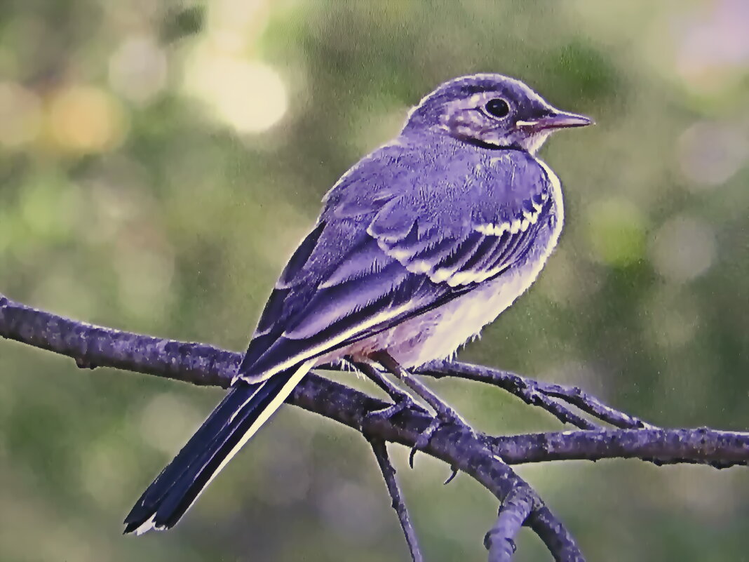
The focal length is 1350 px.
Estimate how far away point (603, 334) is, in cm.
28.9
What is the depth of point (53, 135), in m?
0.313
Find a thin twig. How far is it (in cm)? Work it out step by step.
Location: (540, 395)
Edge pixels: (428, 363), (654, 426)
Apparent size = √((654 - 428)² + (426 - 363)²) = 235 px
True size ≈ 4.8 cm
Depth = focal length · true size / apparent size = 1350 · 4.8 / 235 = 27.6 cm
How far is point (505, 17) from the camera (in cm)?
30.0
